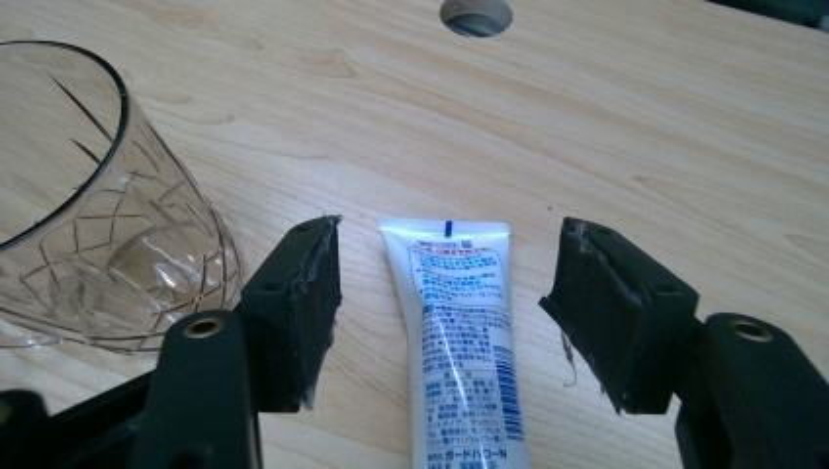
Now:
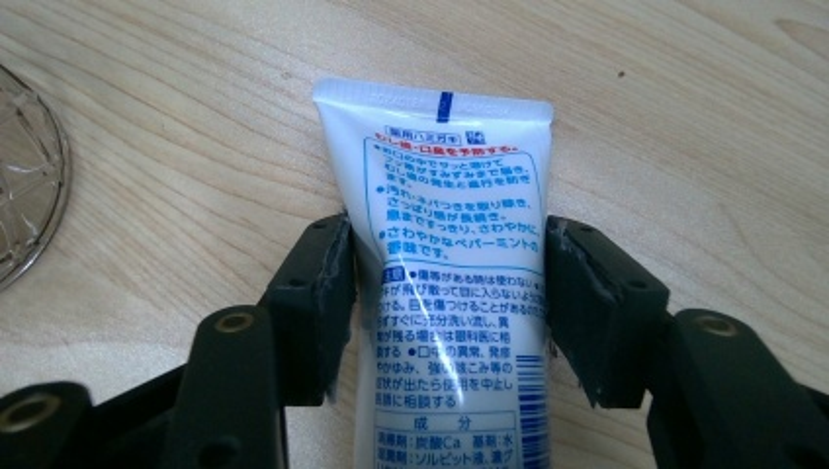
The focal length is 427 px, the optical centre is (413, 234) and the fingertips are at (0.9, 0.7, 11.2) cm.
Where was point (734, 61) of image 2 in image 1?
[613, 199]
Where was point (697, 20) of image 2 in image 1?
[589, 178]
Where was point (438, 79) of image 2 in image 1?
[446, 215]
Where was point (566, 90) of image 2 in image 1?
[519, 218]
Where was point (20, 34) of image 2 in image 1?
[216, 199]
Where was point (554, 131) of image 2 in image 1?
[512, 240]
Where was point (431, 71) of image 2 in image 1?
[442, 211]
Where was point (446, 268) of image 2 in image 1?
[454, 305]
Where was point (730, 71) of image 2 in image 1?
[611, 204]
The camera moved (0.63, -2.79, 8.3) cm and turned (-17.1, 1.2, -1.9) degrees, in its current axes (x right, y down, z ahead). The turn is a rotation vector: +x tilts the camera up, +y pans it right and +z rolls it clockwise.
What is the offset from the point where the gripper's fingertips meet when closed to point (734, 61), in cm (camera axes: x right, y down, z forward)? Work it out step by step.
In image 1: (613, 199)
Lens distortion: small
Without the rotation = (613, 199) rotated by (17.1, -1.2, 1.9) degrees = (619, 72)
Shift in x = 619 - 734 = -115 px
Pixels from centre = 619 - 413 = 206 px
Depth = (focal length * move right - pixels from centre * move ahead) / shift = (427 * 0.63 - 206 * 8.3) / (-115) = (269.01 - 1709.8) / (-115) = -1440.79 / (-115) = 12.5 cm
Right of the camera = (x - centre x) * depth / focal length = (734 - 413) * 12.5 / 427 = 9.4 cm
Down from the camera = (y - centre y) * depth / focal length = (61 - 234) * 12.5 / 427 = -5.1 cm
From the fingertips = (right, down, depth) - fingertips = (9.4, -5.1, 12.5) - (0.9, 0.7, 11.2) = (8.5, -5.8, 1.3) cm
Is that point where the fingertips would close? no
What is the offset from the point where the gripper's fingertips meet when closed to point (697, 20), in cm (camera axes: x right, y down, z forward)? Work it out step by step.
In image 1: (589, 178)
Lens distortion: small
Without the rotation = (589, 178) rotated by (17.1, -1.2, 1.9) degrees = (598, 46)
Shift in x = 598 - 697 = -99 px
Pixels from centre = 598 - 413 = 185 px
Depth = (focal length * move right - pixels from centre * move ahead) / shift = (427 * 0.63 - 185 * 8.3) / (-99) = (269.01 - 1535.5) / (-99) = -1266.49 / (-99) = 12.8 cm
Right of the camera = (x - centre x) * depth / focal length = (697 - 413) * 12.8 / 427 = 8.5 cm
Down from the camera = (y - centre y) * depth / focal length = (20 - 234) * 12.8 / 427 = -6.4 cm
From the fingertips = (right, down, depth) - fingertips = (8.5, -6.4, 12.8) - (0.9, 0.7, 11.2) = (7.6, -7.1, 1.6) cm
Is that point where the fingertips would close? no
